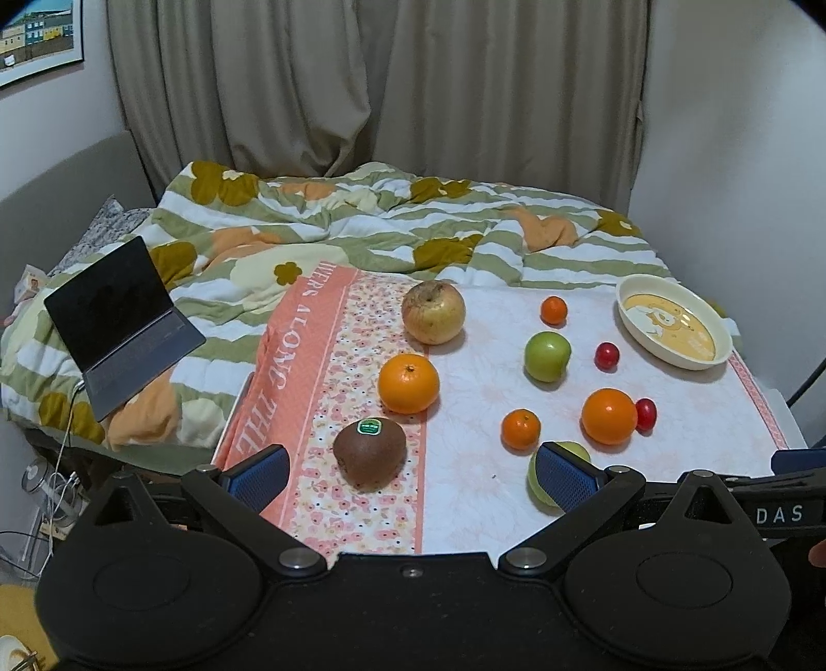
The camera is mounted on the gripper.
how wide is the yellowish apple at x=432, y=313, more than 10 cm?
No
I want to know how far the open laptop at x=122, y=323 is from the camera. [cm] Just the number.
70.9
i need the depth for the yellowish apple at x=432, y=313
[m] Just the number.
0.403
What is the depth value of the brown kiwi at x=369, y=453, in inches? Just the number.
11.8
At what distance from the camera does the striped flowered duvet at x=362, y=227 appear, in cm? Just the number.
100.6
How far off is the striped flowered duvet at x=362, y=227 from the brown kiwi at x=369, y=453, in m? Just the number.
0.836
